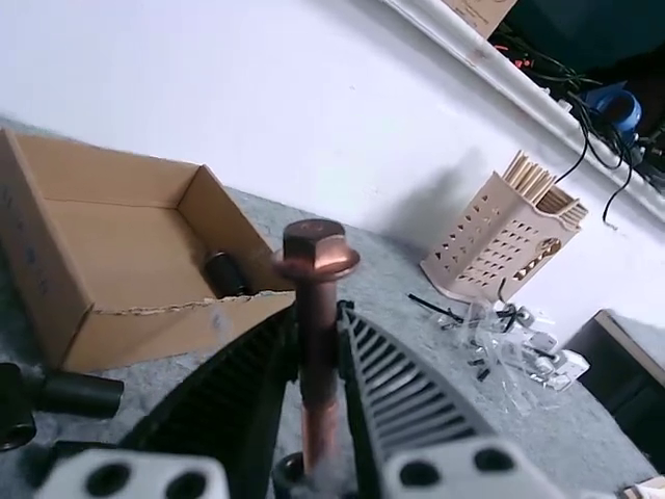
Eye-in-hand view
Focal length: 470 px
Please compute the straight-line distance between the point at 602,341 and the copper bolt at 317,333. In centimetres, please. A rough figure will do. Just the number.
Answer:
120
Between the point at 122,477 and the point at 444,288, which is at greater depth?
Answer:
point at 444,288
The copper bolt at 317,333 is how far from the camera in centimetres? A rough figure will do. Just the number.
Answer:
13
